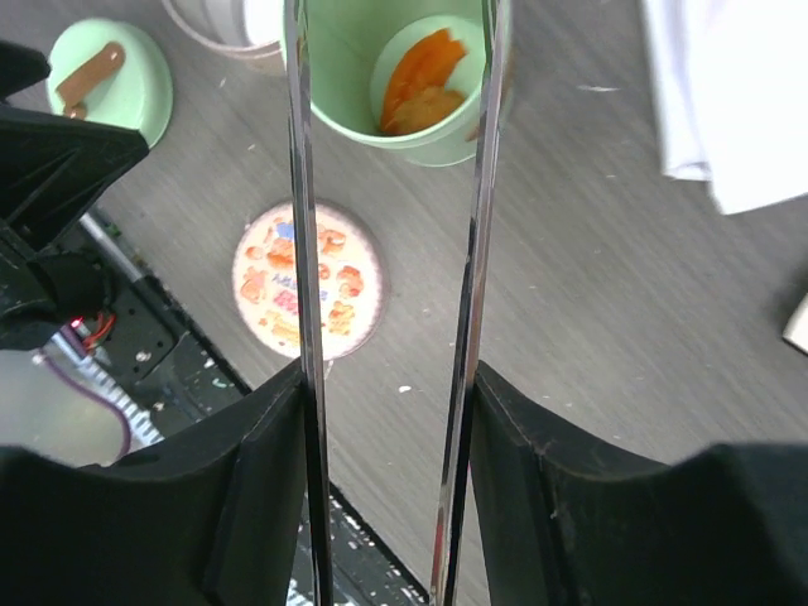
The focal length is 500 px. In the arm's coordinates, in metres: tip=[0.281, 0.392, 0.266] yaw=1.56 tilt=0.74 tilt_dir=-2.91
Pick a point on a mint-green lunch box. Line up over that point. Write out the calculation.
Mint-green lunch box: at (442, 136)
Spot straight below the gripper: (463, 282)
Offset right in the picture ≈ 0.000 m
Offset up in the picture ≈ 0.086 m
Picture right, in the arm's axes = (cos(yaw), sin(yaw)) = (cos(1.56), sin(1.56)) = (0.011, 1.000)
Picture up, in the arm's axes = (-sin(yaw), cos(yaw)) = (-1.000, 0.011)
Move = offset right × picture right + offset up × picture up = 0.000 × (0.011, 1.000) + 0.086 × (-1.000, 0.011) = (-0.086, 0.001) m
New position = tip + move = (0.281, 0.392) + (-0.086, 0.001) = (0.195, 0.393) m
Length of the move = √((-0.086)² + 0.001²) = 0.086 m
Lined up to begin with (within 0.02 m)? 0.086 ≥ 0.02, so no
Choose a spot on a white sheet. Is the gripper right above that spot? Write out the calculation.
White sheet: at (732, 89)
Spot straight below the gripper: (463, 282)
Offset right in the picture ≈ 0.170 m
Offset up in the picture ≈ 0.130 m
Picture right, in the arm's axes = (cos(yaw), sin(yaw)) = (cos(1.56), sin(1.56)) = (0.011, 1.000)
Picture up, in the arm's axes = (-sin(yaw), cos(yaw)) = (-1.000, 0.011)
Move = offset right × picture right + offset up × picture up = 0.170 × (0.011, 1.000) + 0.130 × (-1.000, 0.011) = (-0.128, 0.171) m
New position = tip + move = (0.281, 0.392) + (-0.128, 0.171) = (0.153, 0.563) m
Length of the move = √((-0.128)² + 0.171²) = 0.214 m
Lined up (within 0.02 m)? 0.214 ≥ 0.02, so no
